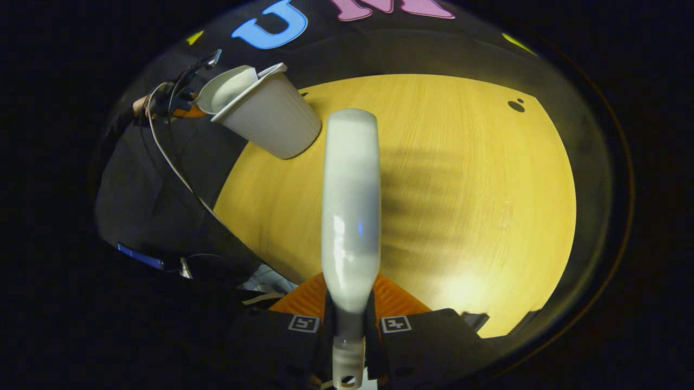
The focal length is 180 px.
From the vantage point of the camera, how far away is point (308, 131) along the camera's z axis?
1.312 ft

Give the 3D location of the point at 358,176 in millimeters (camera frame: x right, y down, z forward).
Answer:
(6, -14, 95)

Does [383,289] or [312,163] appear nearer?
[383,289]

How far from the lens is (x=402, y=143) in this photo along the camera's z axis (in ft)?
1.08

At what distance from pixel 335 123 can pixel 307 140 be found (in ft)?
1.14

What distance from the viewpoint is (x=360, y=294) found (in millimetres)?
89

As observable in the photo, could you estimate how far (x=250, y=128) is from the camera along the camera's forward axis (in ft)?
0.99

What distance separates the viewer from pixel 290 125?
35.1cm

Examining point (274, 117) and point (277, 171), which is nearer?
point (274, 117)

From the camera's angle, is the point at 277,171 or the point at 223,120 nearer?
the point at 223,120

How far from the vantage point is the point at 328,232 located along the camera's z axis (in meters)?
0.09

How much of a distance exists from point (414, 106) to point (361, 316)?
1.532 ft

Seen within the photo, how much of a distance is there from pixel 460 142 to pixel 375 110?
0.23m

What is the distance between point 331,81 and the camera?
56.9 centimetres

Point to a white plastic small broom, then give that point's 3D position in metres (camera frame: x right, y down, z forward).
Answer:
[349,206], at (0.001, 0.004, 0.092)

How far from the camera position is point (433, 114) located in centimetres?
32.4

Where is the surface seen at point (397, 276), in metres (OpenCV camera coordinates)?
(0.079, 0.141, 0.246)

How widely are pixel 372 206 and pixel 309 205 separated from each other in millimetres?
286
